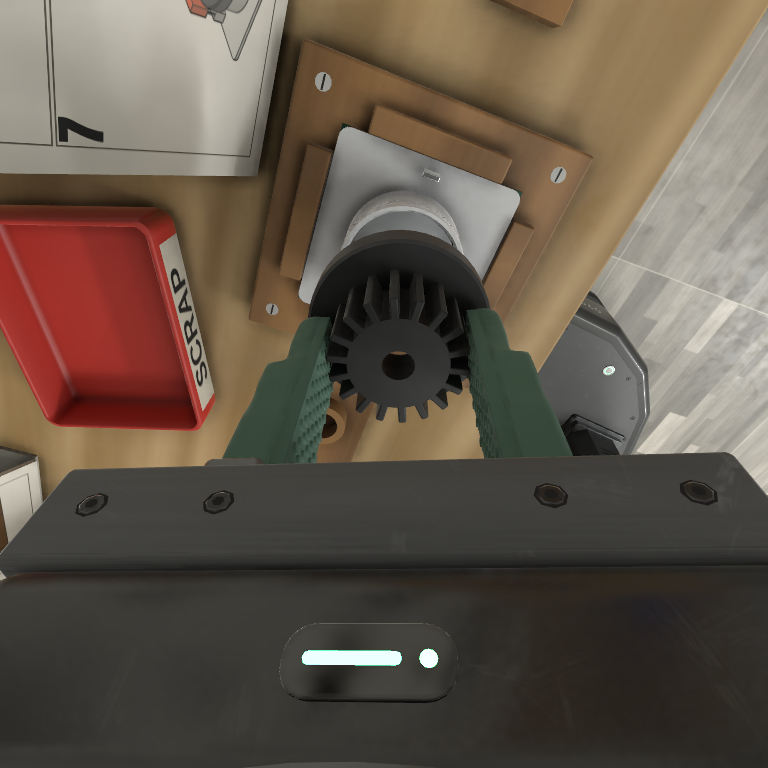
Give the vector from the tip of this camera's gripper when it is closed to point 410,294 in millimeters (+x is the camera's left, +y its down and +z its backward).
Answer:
(-3, -13, 14)

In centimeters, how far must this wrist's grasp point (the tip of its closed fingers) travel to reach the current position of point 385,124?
10.4

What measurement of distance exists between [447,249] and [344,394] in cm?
5.7

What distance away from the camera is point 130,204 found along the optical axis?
0.251 meters

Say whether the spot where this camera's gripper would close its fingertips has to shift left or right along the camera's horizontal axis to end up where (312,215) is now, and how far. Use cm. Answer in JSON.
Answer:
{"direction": "left", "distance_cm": 3.9}

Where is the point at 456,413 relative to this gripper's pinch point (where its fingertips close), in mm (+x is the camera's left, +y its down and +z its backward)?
(-43, 35, -155)

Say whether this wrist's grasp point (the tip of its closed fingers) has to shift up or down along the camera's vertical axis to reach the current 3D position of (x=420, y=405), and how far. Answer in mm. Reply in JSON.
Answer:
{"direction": "down", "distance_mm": 22}

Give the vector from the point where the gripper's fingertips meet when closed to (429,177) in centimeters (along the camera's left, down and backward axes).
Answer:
(-1.5, -7.6, -4.7)

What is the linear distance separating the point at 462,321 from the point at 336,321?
1.64 inches

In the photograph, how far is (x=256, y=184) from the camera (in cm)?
24.2

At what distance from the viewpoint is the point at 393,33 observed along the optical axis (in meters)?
0.205

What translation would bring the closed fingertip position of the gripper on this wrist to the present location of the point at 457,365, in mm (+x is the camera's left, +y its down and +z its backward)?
(-18, 10, 16)

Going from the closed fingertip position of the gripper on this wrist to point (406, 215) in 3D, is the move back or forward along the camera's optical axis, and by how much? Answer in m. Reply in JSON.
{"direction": "forward", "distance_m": 0.043}

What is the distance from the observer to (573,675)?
0.049 metres

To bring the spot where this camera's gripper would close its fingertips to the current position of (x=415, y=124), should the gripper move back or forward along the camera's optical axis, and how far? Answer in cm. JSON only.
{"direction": "forward", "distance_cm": 4.0}

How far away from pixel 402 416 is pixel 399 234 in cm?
5.9

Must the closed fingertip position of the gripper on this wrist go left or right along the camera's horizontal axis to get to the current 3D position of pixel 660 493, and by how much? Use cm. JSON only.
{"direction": "right", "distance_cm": 3.5}

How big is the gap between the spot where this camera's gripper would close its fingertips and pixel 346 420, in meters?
0.164

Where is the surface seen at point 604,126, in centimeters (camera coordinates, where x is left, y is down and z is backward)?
(-10.3, -12.0, -22.1)

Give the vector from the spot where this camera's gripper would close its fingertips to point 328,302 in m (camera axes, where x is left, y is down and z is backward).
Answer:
(0.024, -0.012, 0.003)
